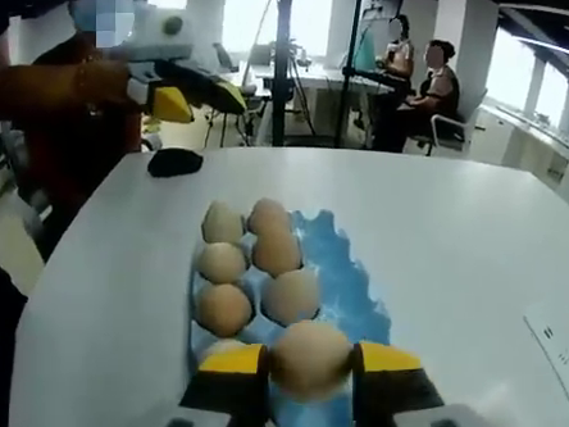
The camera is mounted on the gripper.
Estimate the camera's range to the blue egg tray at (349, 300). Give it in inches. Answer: It's 8.3 inches away.
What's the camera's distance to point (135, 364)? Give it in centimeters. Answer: About 16.6 centimeters from the camera.
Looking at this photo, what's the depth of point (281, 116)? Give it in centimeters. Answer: Around 69.8 centimeters.
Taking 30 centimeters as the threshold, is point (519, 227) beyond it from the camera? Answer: yes
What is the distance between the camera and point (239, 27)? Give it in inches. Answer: Somewhere near 129.9 inches.
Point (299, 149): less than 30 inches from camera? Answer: yes
